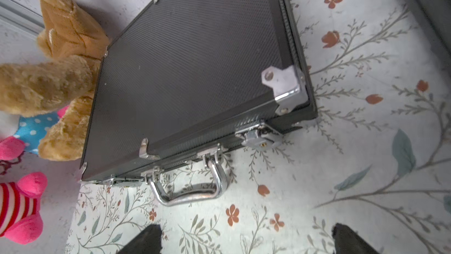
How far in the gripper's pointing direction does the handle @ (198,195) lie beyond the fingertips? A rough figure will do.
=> 8 centimeters
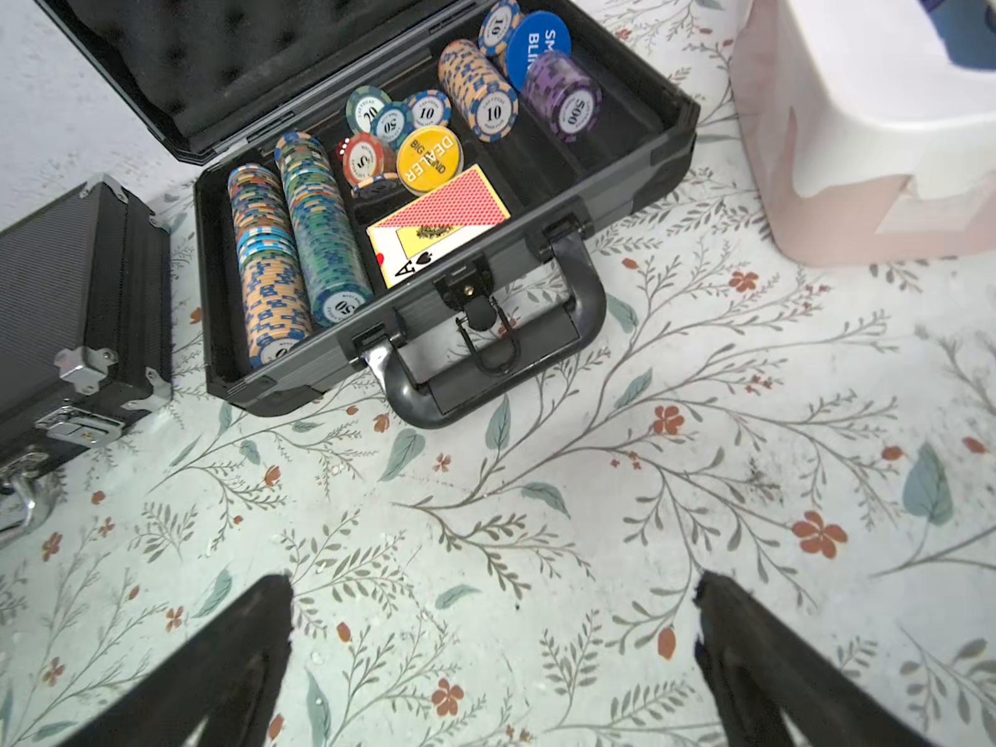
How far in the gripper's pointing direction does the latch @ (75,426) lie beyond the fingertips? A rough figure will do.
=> 17 centimeters
